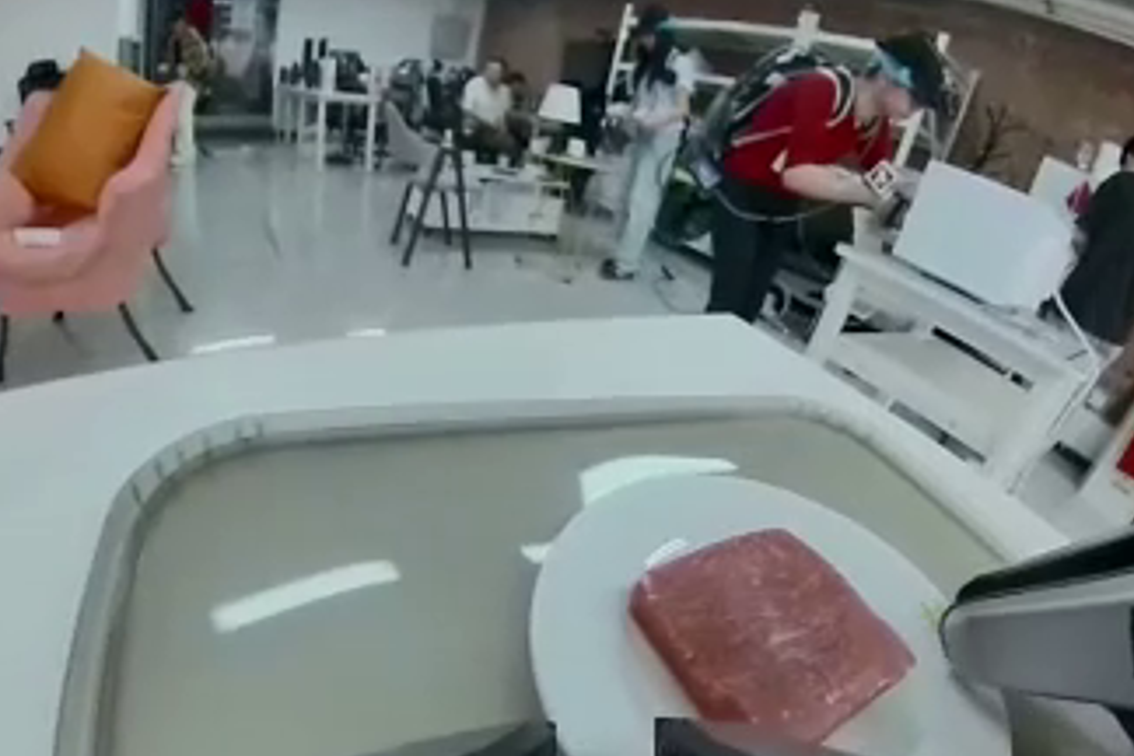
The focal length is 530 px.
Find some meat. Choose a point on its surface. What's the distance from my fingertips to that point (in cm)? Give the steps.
Where the fingertips would meet: pixel (644, 699), depth ≈ 11.0 cm
Meat: pixel (764, 635), depth ≈ 12.9 cm
Ahead = object depth - fingertip depth = 12.9 - 11.0 = 1.9 cm
Right of the fingertips ≈ 3.2 cm
Down from the fingertips ≈ -0.7 cm
Total distance = √(ahead² + right² + down²) = √(1.9² + 3.2² + (-0.7)²) = 3.8 cm
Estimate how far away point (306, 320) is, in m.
1.895
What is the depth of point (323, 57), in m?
3.888
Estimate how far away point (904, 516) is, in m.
0.248
